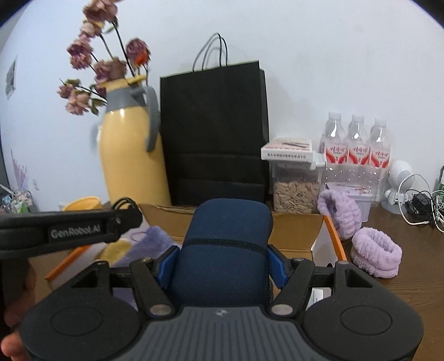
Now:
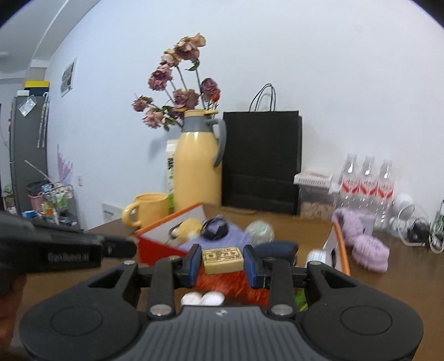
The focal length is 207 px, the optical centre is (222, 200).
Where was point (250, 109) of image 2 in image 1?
[194, 68]
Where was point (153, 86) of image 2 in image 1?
[76, 65]
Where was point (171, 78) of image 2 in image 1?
[90, 50]
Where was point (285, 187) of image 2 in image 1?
[251, 164]
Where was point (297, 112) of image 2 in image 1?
[257, 63]
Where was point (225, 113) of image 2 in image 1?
[162, 79]
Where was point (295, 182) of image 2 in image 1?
[264, 157]
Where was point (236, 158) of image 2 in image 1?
[183, 134]
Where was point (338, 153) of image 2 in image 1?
[315, 113]
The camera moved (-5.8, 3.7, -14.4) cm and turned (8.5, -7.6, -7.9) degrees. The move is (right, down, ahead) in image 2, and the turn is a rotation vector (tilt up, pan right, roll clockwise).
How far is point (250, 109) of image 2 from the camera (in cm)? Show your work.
Match in image 1: (194, 68)
Lens distortion: too large to triangulate
Estimated depth ≈ 67.6 cm
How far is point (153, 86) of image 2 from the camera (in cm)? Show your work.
Match in image 1: (76, 65)
Lens distortion: too large to triangulate
Estimated depth ≈ 62.2 cm
